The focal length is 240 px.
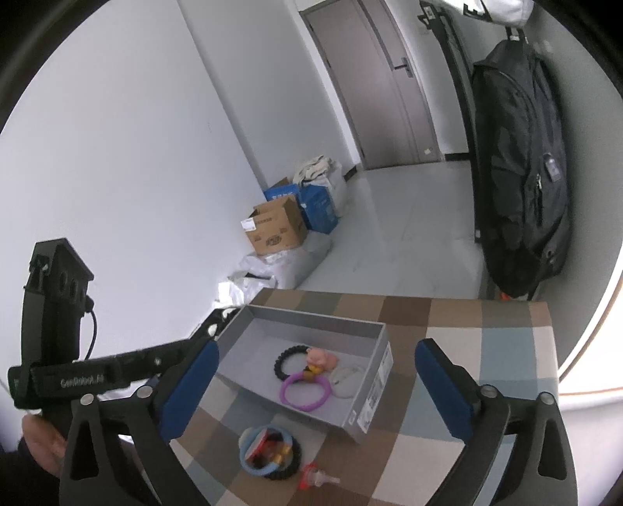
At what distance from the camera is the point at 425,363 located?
0.092 metres

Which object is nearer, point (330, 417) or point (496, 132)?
point (330, 417)

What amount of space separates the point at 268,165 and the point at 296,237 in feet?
1.964

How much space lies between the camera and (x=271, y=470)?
0.153 meters

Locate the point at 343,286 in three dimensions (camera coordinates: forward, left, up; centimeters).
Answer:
(102.3, -10.9, -6.8)

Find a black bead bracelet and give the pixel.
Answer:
[282,358]

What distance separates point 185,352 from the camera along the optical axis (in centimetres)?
13.5

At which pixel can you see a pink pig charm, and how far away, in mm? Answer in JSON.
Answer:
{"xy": [321, 357], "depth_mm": 237}

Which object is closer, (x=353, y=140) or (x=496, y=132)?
(x=496, y=132)

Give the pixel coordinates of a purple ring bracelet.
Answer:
(304, 394)

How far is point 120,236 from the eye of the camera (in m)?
0.716

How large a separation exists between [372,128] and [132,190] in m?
2.149

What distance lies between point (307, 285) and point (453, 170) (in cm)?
160.9

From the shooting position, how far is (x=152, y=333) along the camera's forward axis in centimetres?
83.9

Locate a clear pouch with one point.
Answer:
(346,382)

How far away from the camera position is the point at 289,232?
1.135m

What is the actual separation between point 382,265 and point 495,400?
1020 millimetres

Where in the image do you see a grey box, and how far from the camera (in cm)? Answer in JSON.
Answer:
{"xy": [373, 393], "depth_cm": 17.9}

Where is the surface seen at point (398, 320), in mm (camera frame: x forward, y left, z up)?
(268, -95, -59)

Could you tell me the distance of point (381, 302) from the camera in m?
0.304

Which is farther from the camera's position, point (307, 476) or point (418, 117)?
point (418, 117)

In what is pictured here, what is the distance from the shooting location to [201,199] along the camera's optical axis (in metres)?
1.019
